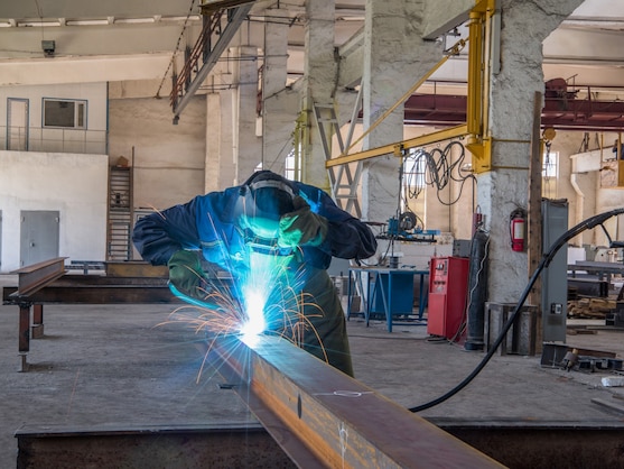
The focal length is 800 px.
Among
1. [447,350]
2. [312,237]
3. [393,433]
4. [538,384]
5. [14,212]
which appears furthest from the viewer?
[14,212]

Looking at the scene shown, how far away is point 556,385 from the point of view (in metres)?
6.23

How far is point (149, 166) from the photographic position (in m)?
24.6

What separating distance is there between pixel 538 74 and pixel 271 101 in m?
8.58

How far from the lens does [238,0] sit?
774 centimetres

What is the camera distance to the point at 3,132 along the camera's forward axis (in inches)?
834

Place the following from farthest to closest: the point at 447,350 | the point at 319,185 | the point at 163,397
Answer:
1. the point at 319,185
2. the point at 447,350
3. the point at 163,397

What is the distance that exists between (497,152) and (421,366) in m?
2.37

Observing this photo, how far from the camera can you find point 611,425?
9.75 ft

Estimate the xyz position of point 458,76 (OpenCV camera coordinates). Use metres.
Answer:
(3.20, -3.43, 17.55)

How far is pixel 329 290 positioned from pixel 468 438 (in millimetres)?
1311

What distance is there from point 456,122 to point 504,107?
10.4 meters

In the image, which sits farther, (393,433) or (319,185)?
(319,185)

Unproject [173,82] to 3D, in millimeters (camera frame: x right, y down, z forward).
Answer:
(-3573, -3904, 20625)

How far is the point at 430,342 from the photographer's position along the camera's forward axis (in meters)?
8.64

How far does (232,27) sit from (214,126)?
1352 cm

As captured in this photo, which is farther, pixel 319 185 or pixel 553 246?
pixel 319 185

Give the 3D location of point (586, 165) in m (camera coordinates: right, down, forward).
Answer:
(8.53, -2.14, 25.05)

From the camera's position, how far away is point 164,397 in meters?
5.26

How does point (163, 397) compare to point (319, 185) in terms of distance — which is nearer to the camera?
point (163, 397)

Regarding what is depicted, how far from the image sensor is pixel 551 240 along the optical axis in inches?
312

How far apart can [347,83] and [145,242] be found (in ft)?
33.7

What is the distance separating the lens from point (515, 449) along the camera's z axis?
9.58 feet
